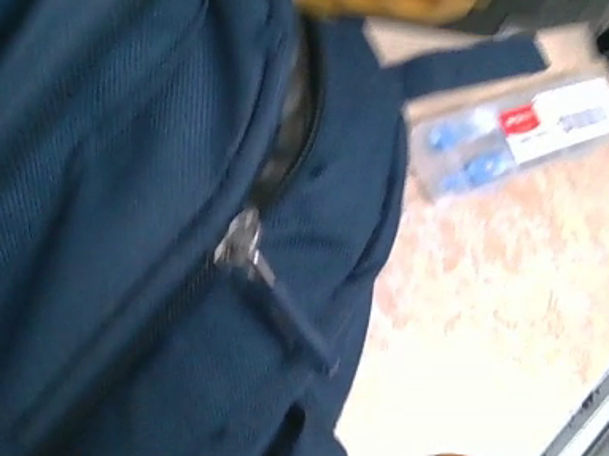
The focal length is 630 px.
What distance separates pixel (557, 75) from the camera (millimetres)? 363 mm
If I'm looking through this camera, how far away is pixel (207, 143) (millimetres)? 121 mm
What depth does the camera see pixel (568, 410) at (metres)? 0.304 m
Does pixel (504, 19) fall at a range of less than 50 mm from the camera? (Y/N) N
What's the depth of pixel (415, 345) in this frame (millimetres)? 291 mm
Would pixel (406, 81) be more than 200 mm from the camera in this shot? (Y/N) Y
